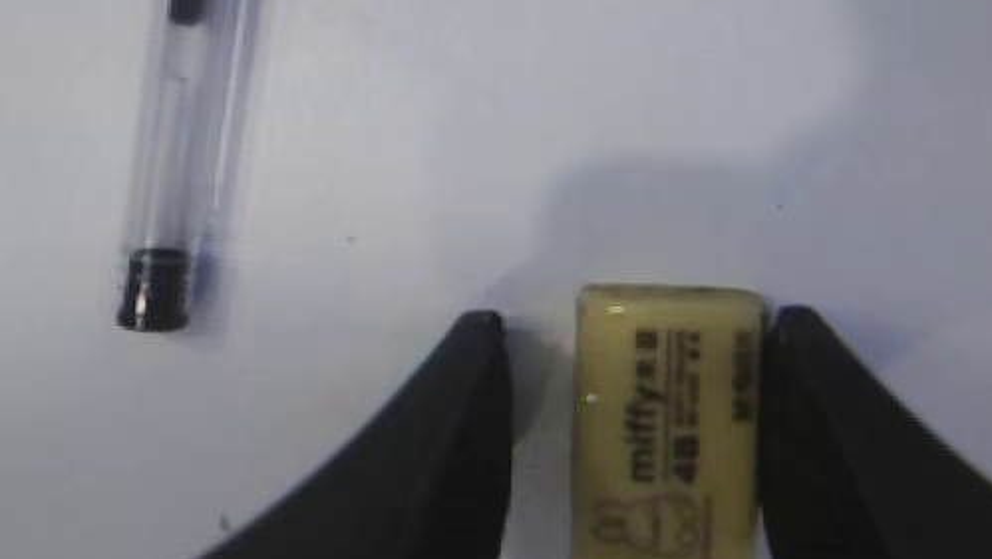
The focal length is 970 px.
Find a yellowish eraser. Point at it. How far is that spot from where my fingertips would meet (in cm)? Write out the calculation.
Where the fingertips would meet: pixel (631, 340), depth ≈ 12.1 cm
Yellowish eraser: pixel (666, 434), depth ≈ 11.3 cm
Forward = object depth − fingertip depth = 11.3 − 12.1 = -0.8 cm
Right of the fingertips ≈ 0.4 cm
Down from the fingertips ≈ 0.9 cm
Straight-line distance = √(forward² + right² + down²) = √((-0.8)² + 0.4² + 0.9²) = 1.3 cm
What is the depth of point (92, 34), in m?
0.125
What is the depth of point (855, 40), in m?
0.123
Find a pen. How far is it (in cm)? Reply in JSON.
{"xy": [209, 16], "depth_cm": 12.5}
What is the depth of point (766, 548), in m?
0.124
